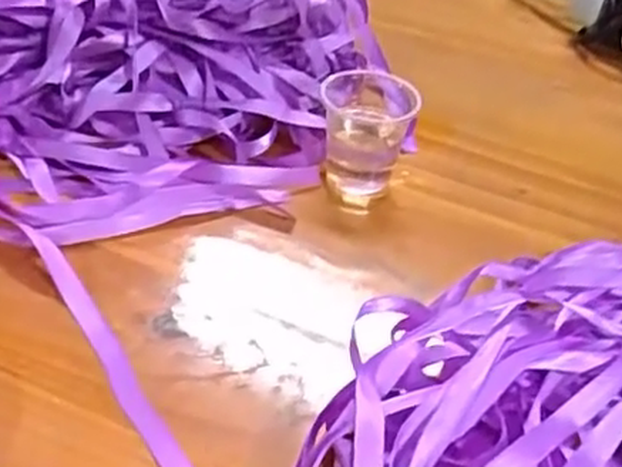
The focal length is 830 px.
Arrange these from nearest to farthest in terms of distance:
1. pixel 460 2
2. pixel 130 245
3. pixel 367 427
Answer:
pixel 367 427, pixel 130 245, pixel 460 2

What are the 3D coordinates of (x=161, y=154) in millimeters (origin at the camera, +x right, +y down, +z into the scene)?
(-77, -41, 426)

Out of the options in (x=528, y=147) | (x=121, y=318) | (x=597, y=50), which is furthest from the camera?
(x=597, y=50)

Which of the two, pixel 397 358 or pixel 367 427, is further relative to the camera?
pixel 397 358

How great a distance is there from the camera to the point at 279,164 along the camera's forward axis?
1.435 ft

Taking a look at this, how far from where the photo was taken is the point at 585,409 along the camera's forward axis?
293mm

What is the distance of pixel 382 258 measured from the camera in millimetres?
404

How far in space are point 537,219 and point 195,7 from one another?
0.701ft

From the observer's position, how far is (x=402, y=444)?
0.907 ft

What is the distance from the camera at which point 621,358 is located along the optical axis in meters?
0.314

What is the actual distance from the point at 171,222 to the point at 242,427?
0.409 ft

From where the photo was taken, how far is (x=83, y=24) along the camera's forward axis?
430 mm

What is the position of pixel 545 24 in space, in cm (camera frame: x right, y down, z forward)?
(18.8, -16.7, 66.2)

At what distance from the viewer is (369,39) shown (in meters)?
0.516

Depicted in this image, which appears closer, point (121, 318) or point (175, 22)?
point (121, 318)

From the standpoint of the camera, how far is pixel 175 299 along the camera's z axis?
36.1cm

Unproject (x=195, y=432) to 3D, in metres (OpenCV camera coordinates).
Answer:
(-0.044, 0.075, 0.315)

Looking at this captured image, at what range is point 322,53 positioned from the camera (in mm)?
484

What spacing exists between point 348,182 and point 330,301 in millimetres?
97

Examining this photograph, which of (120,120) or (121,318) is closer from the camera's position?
(121,318)

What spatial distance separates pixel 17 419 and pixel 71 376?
2.7cm

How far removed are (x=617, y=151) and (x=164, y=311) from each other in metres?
0.305

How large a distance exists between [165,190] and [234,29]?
10.8 centimetres
